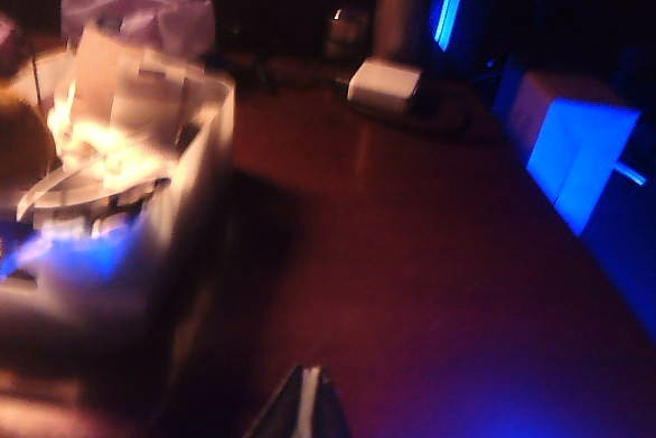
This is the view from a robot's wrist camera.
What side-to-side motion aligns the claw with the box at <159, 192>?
The arm's lateral step to align the jaws with the box at <159, 192> is 106 mm left.
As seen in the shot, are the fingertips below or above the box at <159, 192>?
In the shot, the fingertips are below the box at <159, 192>.
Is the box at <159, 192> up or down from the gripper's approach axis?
In the end effector's frame, pointing straight at the box at <159, 192> requires the gripper to move down.
